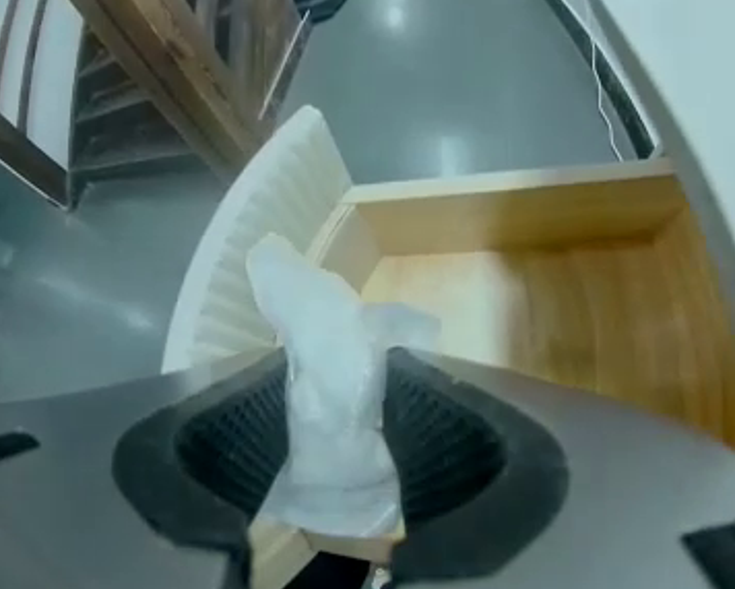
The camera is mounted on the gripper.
Q1. whats closer to the camera the point at column 382, row 277 or the point at column 170, row 232
A1. point at column 382, row 277

Q2. Locate the open wooden drawer with one point.
A2. column 568, row 292

